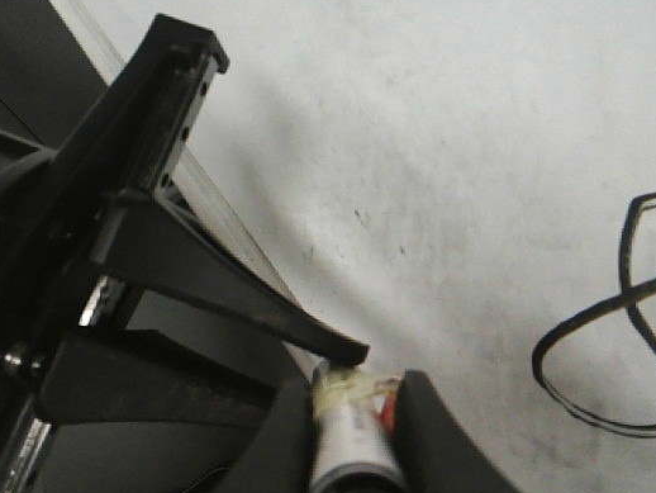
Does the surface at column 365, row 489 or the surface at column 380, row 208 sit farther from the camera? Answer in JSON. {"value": "surface at column 380, row 208"}
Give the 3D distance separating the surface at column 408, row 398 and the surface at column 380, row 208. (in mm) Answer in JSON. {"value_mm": 148}
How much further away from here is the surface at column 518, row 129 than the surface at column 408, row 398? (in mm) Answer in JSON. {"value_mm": 98}
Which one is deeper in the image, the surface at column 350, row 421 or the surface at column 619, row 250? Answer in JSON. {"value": "surface at column 619, row 250"}
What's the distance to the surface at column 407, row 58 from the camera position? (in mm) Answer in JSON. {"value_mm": 223}
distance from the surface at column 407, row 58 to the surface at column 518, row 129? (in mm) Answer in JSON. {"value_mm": 52}
